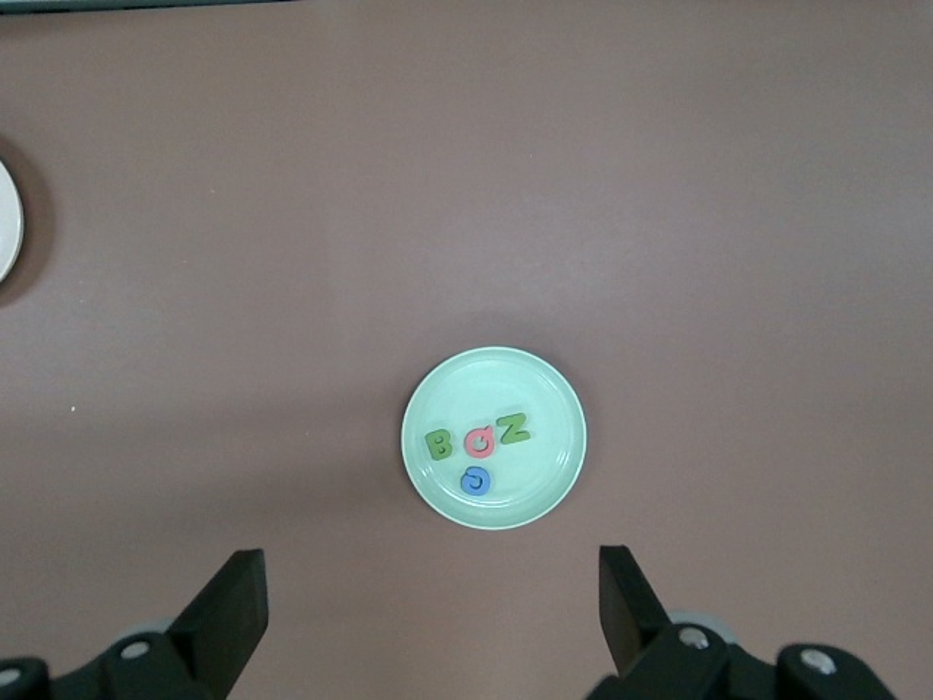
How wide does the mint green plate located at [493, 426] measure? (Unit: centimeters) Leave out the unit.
19.7
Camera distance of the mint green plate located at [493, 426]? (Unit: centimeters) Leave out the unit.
62.1
